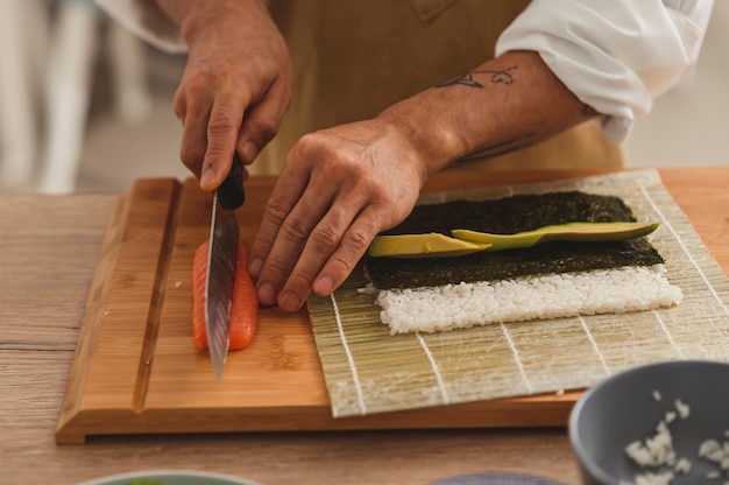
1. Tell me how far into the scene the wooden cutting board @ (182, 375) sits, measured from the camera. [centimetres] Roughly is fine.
Somewhere near 89cm.
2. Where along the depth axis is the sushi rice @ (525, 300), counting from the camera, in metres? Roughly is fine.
Approximately 0.92m.
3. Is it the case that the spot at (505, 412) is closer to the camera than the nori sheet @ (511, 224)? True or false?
true
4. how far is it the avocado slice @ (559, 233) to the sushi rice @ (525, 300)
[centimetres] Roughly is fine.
That's roughly 6cm.
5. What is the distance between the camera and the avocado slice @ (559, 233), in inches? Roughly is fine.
Roughly 38in.
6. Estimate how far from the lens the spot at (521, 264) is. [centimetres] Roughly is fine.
I'd say 96cm.
